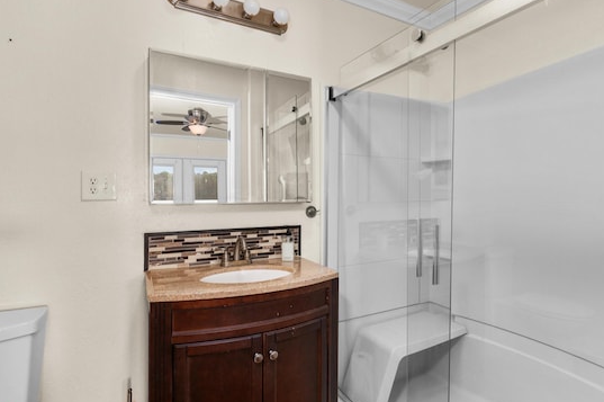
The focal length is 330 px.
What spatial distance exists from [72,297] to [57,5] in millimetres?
1161

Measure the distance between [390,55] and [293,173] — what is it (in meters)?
0.76

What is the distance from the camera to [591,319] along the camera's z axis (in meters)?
1.31

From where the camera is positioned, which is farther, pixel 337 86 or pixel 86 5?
pixel 337 86

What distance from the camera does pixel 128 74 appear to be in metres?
1.47

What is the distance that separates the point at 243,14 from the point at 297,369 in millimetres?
1655

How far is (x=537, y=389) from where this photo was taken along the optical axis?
1.46 meters

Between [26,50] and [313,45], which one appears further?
[313,45]

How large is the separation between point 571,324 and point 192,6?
224 cm

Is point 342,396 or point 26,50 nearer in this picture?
point 26,50

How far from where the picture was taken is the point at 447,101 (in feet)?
4.57

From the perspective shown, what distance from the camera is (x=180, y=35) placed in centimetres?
157

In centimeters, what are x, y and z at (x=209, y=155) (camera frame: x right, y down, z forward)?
(-43, -21, 158)

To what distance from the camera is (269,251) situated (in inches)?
68.2

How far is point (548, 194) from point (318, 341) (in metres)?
1.26

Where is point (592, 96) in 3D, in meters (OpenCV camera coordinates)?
(1.21, -0.44, 1.30)

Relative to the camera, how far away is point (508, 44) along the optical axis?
56.5 inches

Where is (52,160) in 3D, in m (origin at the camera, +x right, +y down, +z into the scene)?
(-0.97, -0.16, 1.36)

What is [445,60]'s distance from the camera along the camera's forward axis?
134cm

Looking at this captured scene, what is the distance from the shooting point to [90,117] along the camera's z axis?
1411mm

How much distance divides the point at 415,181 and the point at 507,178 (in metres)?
0.59
